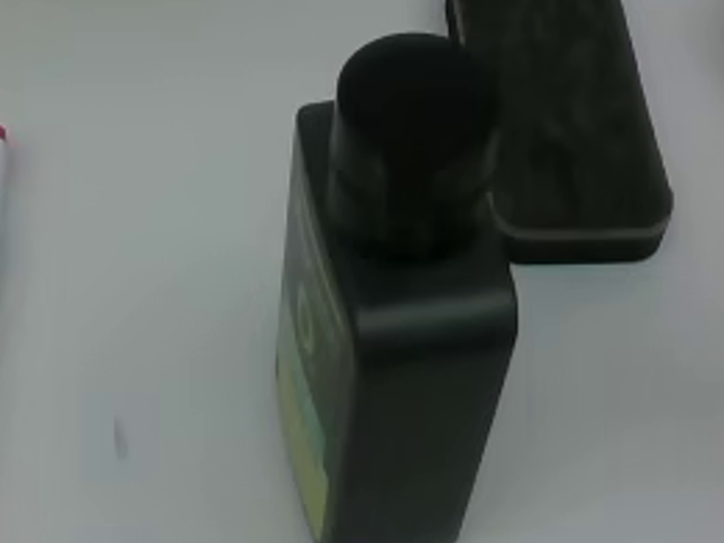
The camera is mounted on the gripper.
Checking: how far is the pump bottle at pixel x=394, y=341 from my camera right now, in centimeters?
32.5 centimeters.

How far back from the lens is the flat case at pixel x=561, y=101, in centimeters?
47.8 centimeters.

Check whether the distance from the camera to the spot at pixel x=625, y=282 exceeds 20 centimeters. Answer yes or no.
Yes.

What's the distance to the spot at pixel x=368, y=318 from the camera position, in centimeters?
32.5 centimeters.

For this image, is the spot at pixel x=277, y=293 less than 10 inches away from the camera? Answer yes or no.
No.

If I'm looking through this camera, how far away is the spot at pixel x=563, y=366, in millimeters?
447 millimeters.

